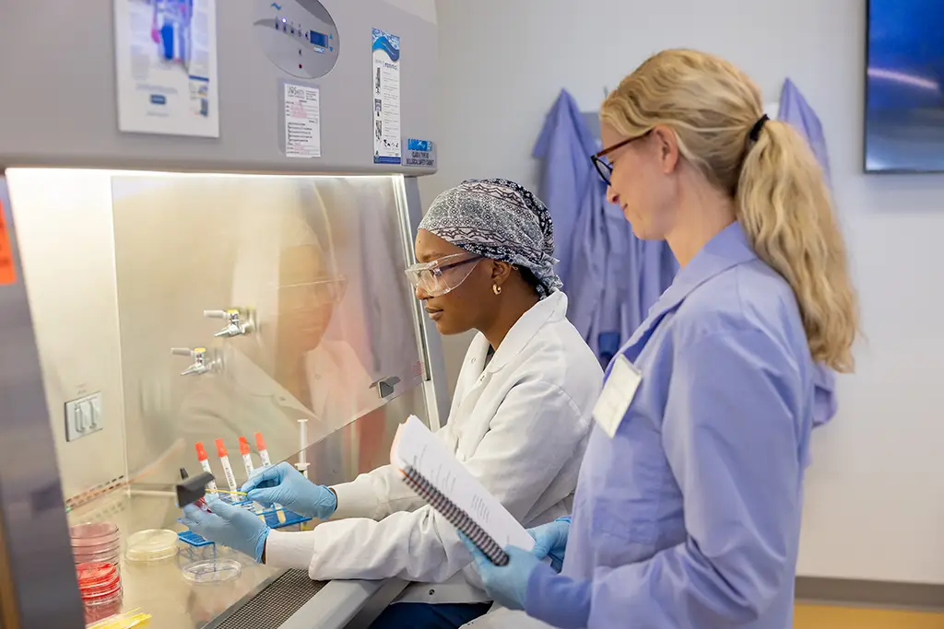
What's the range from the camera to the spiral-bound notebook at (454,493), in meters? 1.840 meters.
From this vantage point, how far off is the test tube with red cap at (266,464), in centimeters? 235.2 centimeters.
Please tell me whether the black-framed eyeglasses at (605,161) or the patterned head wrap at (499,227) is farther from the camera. The patterned head wrap.
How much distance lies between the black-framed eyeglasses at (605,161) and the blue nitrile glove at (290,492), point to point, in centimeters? 80.2 centimeters.
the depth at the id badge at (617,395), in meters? 1.835 meters.
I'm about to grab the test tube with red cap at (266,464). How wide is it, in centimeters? 1.4 centimeters.
